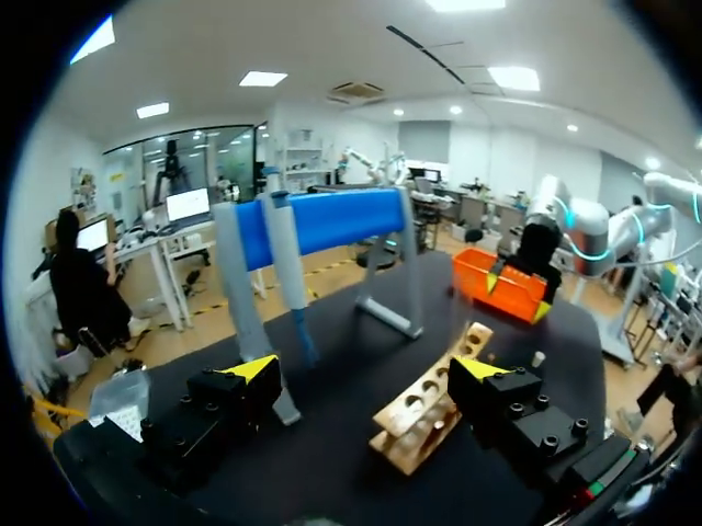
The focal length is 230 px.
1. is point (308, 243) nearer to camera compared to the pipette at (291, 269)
No
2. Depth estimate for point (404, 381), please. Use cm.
Roughly 34.2 cm
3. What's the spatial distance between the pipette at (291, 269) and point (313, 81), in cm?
Roughly 410.9 cm
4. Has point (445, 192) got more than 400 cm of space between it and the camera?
Yes
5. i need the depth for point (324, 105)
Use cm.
Roughly 412.0 cm
